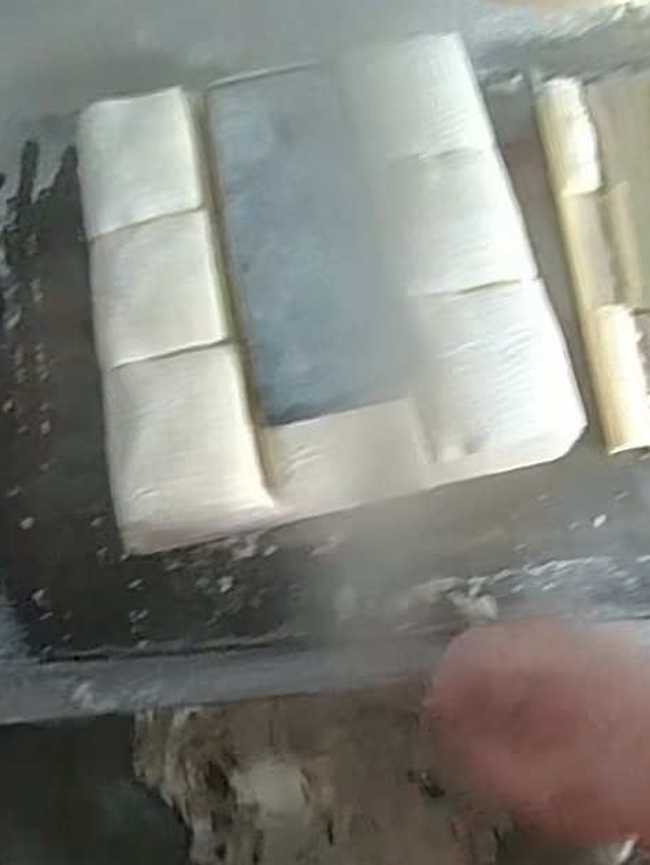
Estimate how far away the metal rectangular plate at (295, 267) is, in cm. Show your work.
Edges: (270, 70), (338, 413)
Real size ≈ 17.8 cm
Apparent size = √((338 - 270)² + (413 - 70)²) = 350 px
Focal length ≈ 820 px
Depth = focal length · real size / apparent size = 820 · 17.8 / 350 = 41.7 cm
